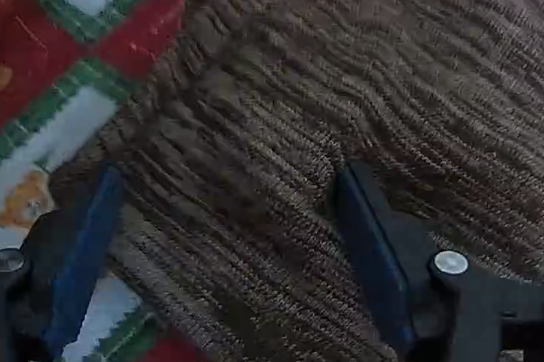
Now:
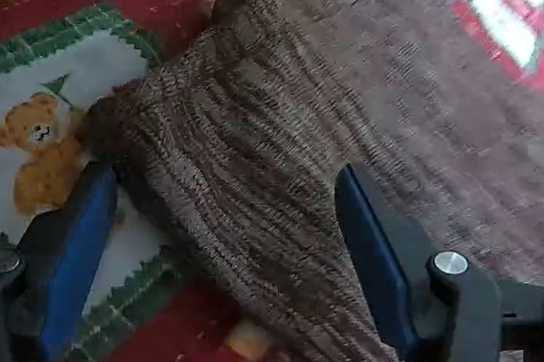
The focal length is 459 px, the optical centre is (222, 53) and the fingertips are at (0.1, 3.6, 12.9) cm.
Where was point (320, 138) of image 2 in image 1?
[300, 141]
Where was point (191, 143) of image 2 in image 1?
[147, 190]
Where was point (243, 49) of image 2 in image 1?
[209, 57]
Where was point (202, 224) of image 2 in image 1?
[158, 272]
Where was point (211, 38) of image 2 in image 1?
[172, 57]
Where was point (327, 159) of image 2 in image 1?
[307, 166]
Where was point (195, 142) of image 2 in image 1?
[152, 187]
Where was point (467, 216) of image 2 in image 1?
[537, 186]
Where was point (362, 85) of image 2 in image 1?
[384, 39]
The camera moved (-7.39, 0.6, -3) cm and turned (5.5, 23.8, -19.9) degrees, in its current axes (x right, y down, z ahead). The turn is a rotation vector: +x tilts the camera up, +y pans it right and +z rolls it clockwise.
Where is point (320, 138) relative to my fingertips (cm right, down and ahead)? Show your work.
In image 1: (300, 141)
Lens distortion: small
Corrected for the turn = (300, 141) rotated by (-5.5, -23.8, 19.9) degrees = (64, 179)
Disparity in x = 64 − 320 = -256 px
Pixels from centre = 64 − 222 = -158 px
Depth = (focal length × move right − pixels from centre × move ahead) / disparity = (459 × (-7.39) − (-158) × (-3)) / (-256) = (-3392.01 − 474) / (-256) = -3866.01 / (-256) = 15.1 cm
Right of the camera = (x − centre x) × depth / focal length = (320 − 222) × 15.1 / 459 = 3.2 cm
Down from the camera = (y − centre y) × depth / focal length = (138 − 53) × 15.1 / 459 = 2.8 cm
From the fingertips = (right, down, depth) − fingertips = (3.2, 2.8, 15.1) − (0.1, 3.6, 12.9) = (3.1, -0.8, 2.2) cm
Between the fingers? no
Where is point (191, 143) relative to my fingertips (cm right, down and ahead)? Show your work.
In image 1: (147, 190)
Lens distortion: small
Corrected for the turn = (147, 190) rotated by (-5.5, -23.8, 19.9) degrees = (-147, 192)
Disparity in x = -147 − 191 = -338 px
Pixels from centre = -147 − 222 = -369 px
Depth = (focal length × move right − pixels from centre × move ahead) / disparity = (459 × (-7.39) − (-369) × (-3)) / (-338) = (-3392.01 − 1107) / (-338) = -4499.01 / (-338) = 13.3 cm
Right of the camera = (x − centre x) × depth / focal length = (191 − 222) × 13.3 / 459 = -0.9 cm
Down from the camera = (y − centre y) × depth / focal length = (143 − 53) × 13.3 / 459 = 2.6 cm
From the fingertips = (right, down, depth) − fingertips = (-0.9, 2.6, 13.3) − (0.1, 3.6, 12.9) = (-1.0, -1.0, 0.4) cm
Between the fingers? maybe
